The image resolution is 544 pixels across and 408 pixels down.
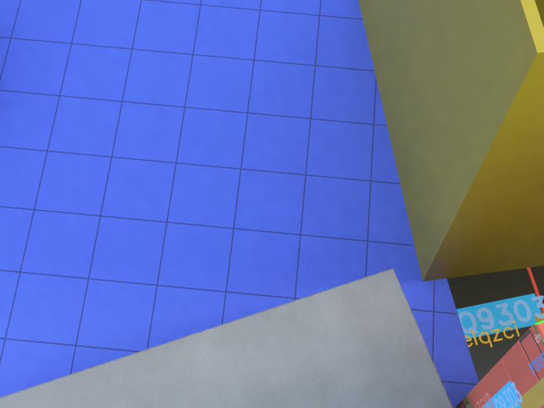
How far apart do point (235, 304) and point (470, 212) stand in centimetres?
14.2

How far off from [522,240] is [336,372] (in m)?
0.127

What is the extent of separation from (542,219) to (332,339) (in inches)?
4.72

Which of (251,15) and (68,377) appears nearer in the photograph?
(68,377)

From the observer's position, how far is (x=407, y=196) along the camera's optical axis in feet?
1.670

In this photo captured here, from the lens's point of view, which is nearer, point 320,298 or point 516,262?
point 320,298

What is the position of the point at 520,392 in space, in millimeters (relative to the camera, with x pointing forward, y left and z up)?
(342, -94, -71)

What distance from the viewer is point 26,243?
0.503 meters

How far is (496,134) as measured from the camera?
1.145ft

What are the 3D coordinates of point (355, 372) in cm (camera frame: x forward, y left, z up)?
(40.6, -3.8, -7.5)

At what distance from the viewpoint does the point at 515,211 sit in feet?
1.390

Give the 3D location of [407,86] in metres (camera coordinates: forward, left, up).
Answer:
(0.478, -0.071, 0.062)

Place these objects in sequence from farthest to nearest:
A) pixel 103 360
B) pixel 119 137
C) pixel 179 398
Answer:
1. pixel 119 137
2. pixel 103 360
3. pixel 179 398

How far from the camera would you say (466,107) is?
38.1cm

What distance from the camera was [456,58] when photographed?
387mm

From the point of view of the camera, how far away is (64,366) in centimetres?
47.4

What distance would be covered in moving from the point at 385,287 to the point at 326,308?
0.030m

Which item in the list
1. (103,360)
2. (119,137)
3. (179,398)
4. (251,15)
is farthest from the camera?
(251,15)

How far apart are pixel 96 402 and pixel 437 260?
0.187 meters

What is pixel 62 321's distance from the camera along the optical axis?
0.485 m

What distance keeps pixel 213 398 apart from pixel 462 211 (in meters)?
0.141

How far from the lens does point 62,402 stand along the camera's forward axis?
0.398m

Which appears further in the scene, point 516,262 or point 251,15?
point 251,15
